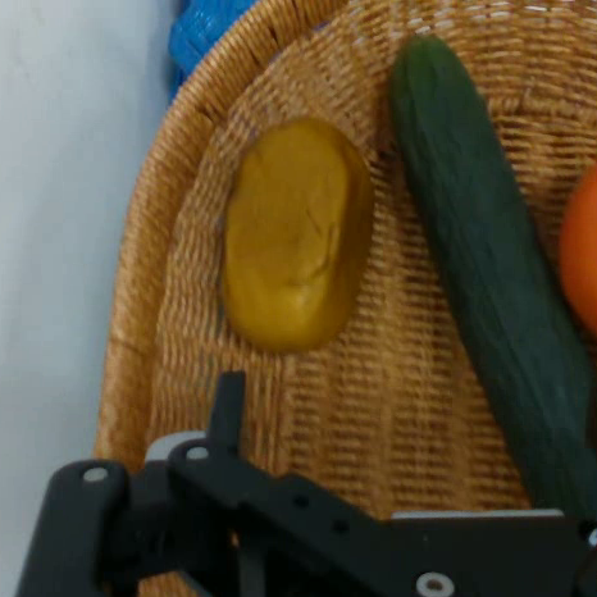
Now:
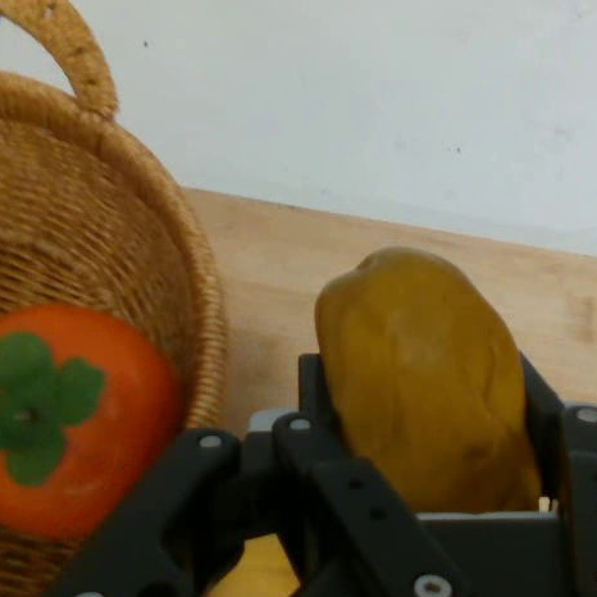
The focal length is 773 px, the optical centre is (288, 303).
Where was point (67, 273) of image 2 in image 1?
[574, 124]
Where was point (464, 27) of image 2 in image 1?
out of view
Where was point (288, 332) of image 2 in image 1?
out of view
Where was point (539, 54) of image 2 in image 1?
out of view
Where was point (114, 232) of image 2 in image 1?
out of view
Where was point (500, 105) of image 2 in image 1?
out of view
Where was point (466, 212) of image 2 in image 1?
out of view
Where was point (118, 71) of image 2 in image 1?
out of view
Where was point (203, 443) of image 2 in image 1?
on the gripper
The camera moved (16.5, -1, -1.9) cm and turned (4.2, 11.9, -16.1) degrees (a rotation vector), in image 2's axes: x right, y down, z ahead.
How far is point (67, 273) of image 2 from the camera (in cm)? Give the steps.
In image 1: (574, 124)
Lens distortion: small
With the camera's turn undone = (574, 124) rotated by (-4.2, -11.9, 16.1) degrees = (430, 249)
Shift in x = 430 - 67 = 363 px
Pixels from centre = 430 - 288 = 142 px
Depth = (focal length * move right - pixels from centre * move ahead) / shift = (773 * 16.5 - 142 * (-1.9)) / 363 = (12754.5 - (-269.8)) / 363 = 13024.3 / 363 = 35.9 cm
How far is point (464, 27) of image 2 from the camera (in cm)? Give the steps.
In image 1: out of view, so can't triangulate
Estimated depth ~ 43.5 cm
